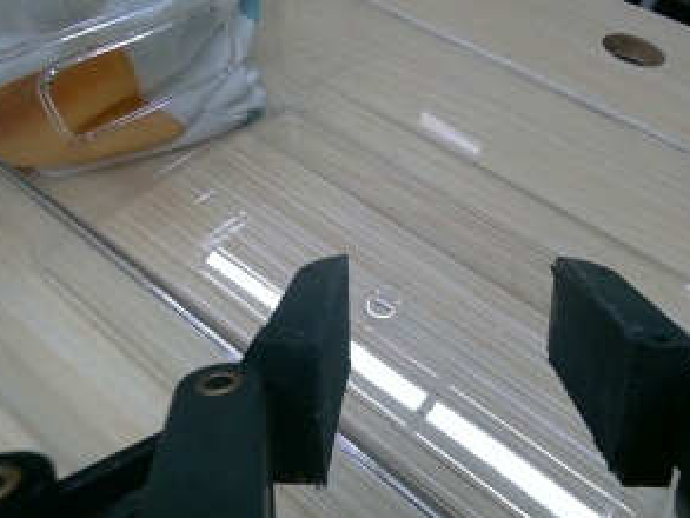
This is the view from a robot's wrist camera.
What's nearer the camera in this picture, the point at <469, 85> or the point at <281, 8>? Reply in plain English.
The point at <469, 85> is nearer.
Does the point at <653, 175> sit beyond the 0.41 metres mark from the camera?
nope
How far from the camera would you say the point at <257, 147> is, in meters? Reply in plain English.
Close to 0.276 metres.
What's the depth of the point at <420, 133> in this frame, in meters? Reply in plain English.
Approximately 0.291 metres.
